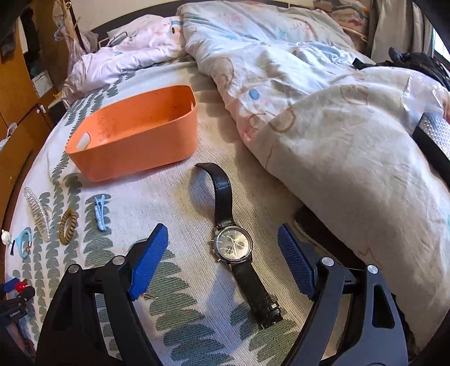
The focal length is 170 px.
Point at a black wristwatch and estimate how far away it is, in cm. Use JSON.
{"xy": [232, 243], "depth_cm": 16.4}
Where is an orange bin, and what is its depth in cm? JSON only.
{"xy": [149, 130], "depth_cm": 17.1}
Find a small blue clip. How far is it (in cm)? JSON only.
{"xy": [99, 202], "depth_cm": 18.6}
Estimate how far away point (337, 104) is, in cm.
14.1
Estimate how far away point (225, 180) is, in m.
0.174
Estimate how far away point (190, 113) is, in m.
0.185
